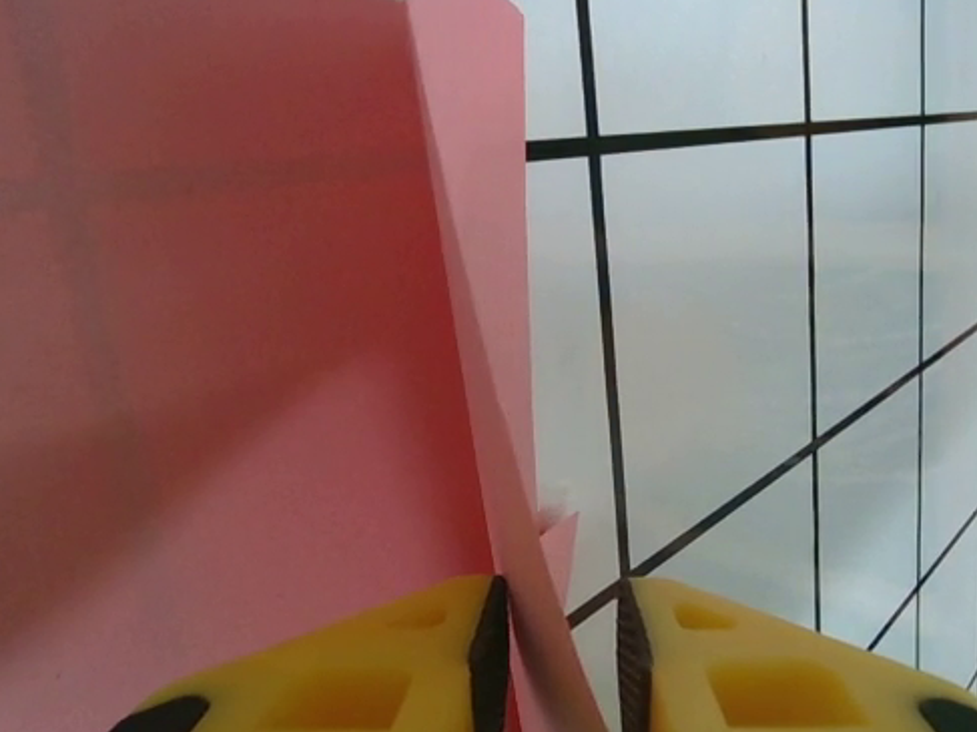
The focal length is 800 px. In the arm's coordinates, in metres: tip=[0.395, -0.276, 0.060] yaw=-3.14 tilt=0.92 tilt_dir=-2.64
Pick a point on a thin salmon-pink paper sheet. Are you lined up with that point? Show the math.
Thin salmon-pink paper sheet: pixel (223, 414)
Spot straight below the gripper: (332, 524)
Error right in the picture ≈ -0.017 m
Error up in the picture ≈ 0.020 m
Picture right, in the arm's axes = (cos(yaw), sin(yaw)) = (cos(-3.14), sin(-3.14)) = (-1.000, -0.002)
Picture up, in the arm's axes = (-sin(yaw), cos(yaw)) = (0.002, -1.000)
Move = error right · picture right + error up · picture up = -0.017 · (-1.000, -0.002) + 0.020 · (0.002, -1.000) = (0.017, -0.020) m
New position = tip + move = (0.395, -0.276) + (0.017, -0.020) = (0.412, -0.296) m
Distance to move = √(0.017² + (-0.020)²) = 0.026 m
Lined up (within 0.02 m)? 0.026 ≥ 0.02, so no
